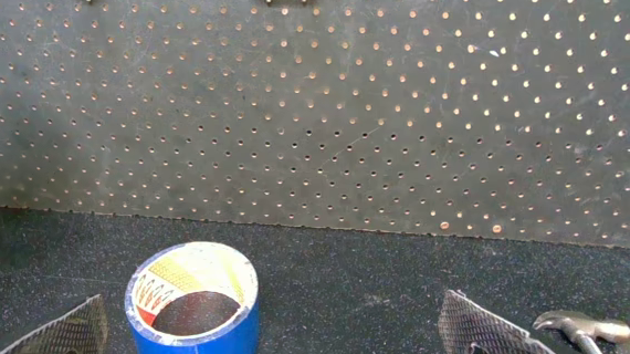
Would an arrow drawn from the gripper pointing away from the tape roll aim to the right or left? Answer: Right.
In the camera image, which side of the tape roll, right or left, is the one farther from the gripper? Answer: Left.
